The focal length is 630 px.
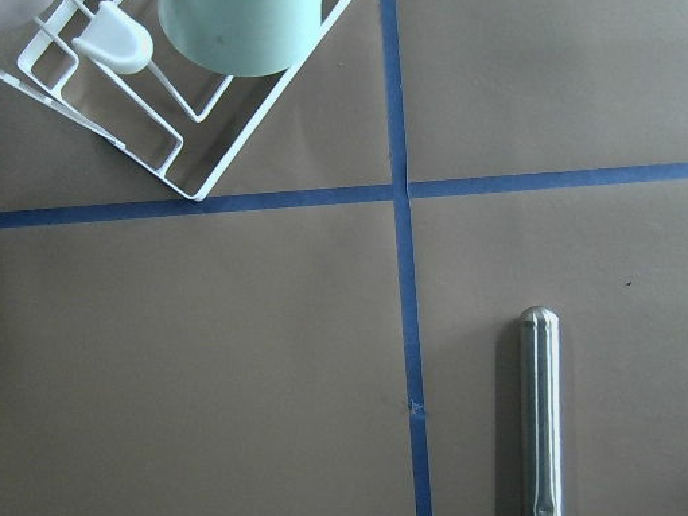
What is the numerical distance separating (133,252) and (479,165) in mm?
215

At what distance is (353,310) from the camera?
1.245 ft

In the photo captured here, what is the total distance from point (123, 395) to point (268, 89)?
20.3cm

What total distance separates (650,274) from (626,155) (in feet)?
0.24

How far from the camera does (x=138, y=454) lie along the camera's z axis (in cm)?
37.9

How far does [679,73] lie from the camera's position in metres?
0.38

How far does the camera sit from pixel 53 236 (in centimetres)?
38.4

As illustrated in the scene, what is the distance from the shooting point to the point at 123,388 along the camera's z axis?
1.249 ft

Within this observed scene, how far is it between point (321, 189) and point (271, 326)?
8.8cm

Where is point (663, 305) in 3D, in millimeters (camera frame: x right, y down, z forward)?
(196, 29, 376)

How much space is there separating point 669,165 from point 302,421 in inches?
10.79

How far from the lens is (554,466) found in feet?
1.17

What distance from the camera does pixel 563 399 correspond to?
37.6 cm

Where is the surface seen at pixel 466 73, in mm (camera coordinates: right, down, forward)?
(74, -112, 382)

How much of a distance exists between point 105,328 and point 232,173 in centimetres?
12.0

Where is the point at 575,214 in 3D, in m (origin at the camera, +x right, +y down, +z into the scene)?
(0.141, -0.026, 0.379)

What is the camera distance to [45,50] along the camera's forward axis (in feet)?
1.26

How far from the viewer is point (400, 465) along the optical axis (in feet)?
1.23
